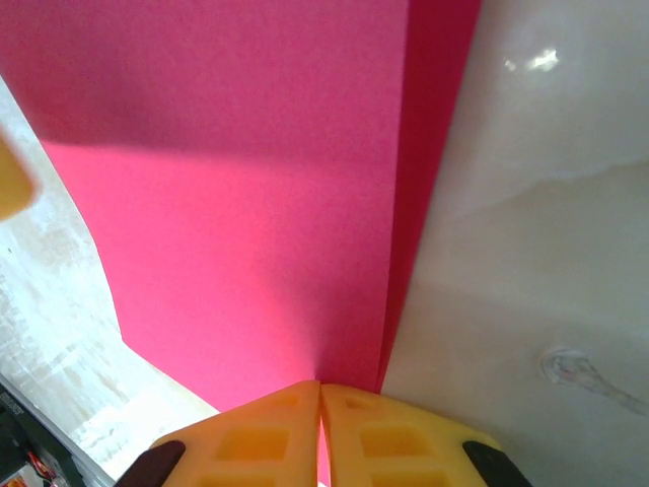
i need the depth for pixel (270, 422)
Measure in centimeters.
About 7.0 cm

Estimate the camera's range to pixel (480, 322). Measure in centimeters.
About 6.0 cm

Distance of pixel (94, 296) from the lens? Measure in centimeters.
About 15.0 cm

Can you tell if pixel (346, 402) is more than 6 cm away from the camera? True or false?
True

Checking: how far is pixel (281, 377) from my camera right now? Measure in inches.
About 3.8 in

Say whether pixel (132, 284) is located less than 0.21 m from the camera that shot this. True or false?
True

